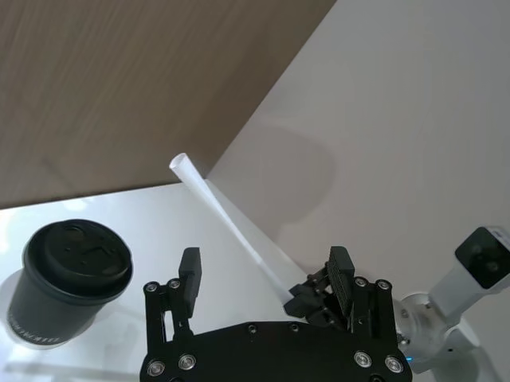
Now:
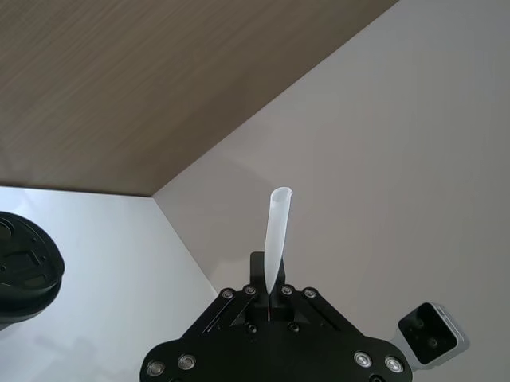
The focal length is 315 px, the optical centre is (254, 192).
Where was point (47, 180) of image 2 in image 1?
[111, 185]
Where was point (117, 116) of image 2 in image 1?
[150, 114]
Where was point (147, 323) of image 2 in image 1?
[224, 291]
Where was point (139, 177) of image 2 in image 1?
hidden
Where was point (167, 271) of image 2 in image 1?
[235, 243]
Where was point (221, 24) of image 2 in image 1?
out of view
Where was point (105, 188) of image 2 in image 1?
[163, 180]
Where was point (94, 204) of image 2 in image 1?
[156, 197]
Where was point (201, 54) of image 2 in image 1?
[207, 32]
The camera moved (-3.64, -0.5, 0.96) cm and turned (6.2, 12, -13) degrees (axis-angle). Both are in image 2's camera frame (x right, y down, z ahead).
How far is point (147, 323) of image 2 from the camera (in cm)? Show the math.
In image 1: (224, 291)
Lens distortion: small
Corrected for the turn = (224, 291) rotated by (-6.2, -12, 13) degrees = (125, 318)
Parallax in x = 125 - 147 = -22 px
Pixels from centre = 125 - 254 = -129 px
Depth = (focal length * move right - pixels from centre * move ahead) / parallax = (315 * (-3.64) - (-129) * 0.96) / (-22) = (-1146.6 - (-123.84)) / (-22) = -1022.76 / (-22) = 46.5 cm
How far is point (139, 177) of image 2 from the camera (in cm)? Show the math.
In image 1: hidden, so can't triangulate
Estimated depth ≈ 65.5 cm
